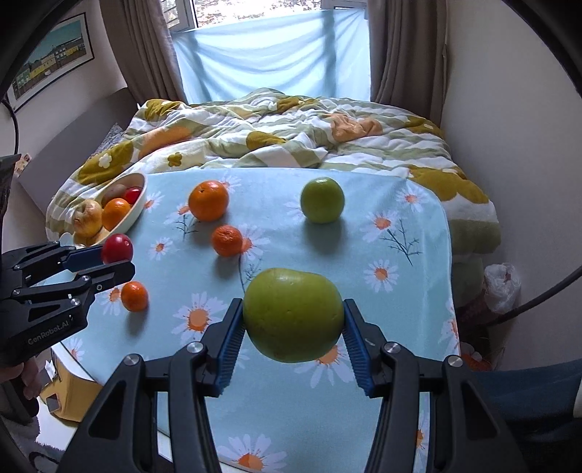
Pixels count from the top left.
nearer of point <191, 208> and point <211, 320>	point <211, 320>
camera depth of point <135, 217>	30 cm
point <385, 354> camera distance	7 cm
far object point <137, 266> vs point <293, 140>	point <293, 140>
lens-to-point <354, 257> distance	24 cm
point-to-point distance point <211, 320>–point <135, 217>	23 cm
